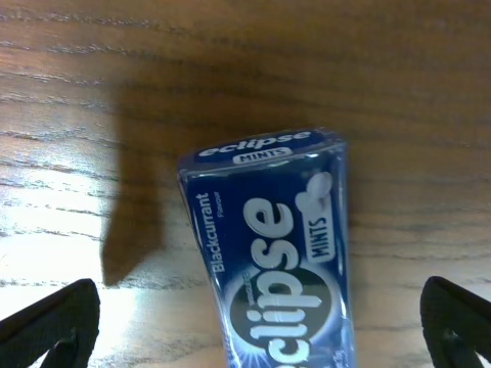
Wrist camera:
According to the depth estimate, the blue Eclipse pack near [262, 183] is 0.073 meters from the camera.
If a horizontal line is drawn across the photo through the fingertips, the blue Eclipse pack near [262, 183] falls above it.
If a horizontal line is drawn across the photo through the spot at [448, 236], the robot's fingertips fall below it.
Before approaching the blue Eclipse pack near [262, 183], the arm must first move 0.002 meters right and 0.040 meters up.
